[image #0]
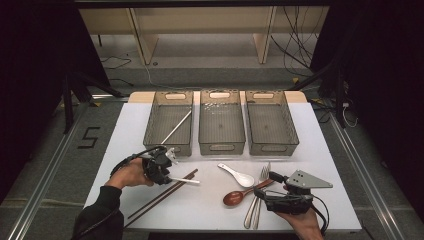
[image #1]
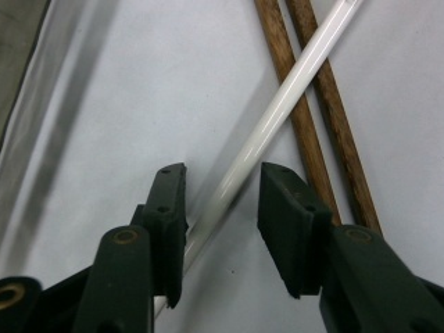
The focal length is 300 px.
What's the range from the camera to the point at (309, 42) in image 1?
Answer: ~10.9 centimetres
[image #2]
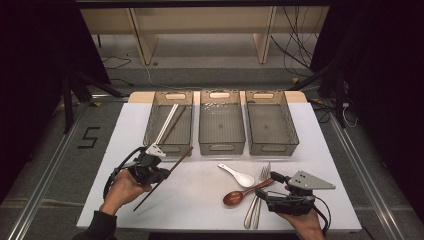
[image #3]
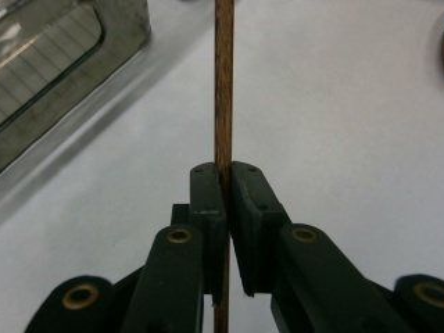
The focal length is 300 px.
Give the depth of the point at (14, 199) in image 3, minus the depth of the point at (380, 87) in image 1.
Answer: 4.5 centimetres
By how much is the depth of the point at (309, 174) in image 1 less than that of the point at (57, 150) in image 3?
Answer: 5.7 centimetres
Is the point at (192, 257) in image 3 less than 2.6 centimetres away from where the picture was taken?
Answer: no
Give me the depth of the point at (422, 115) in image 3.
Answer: ~20.1 centimetres
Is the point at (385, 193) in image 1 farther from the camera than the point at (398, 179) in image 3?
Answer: no
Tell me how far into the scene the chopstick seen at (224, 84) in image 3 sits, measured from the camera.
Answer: ~8.6 centimetres
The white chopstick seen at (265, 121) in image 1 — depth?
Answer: ~11.3 centimetres
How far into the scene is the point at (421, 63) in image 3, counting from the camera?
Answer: ~21.0 centimetres
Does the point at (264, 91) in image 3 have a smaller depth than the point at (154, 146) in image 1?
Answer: no
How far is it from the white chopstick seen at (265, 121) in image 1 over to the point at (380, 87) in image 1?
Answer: ~4.4 centimetres
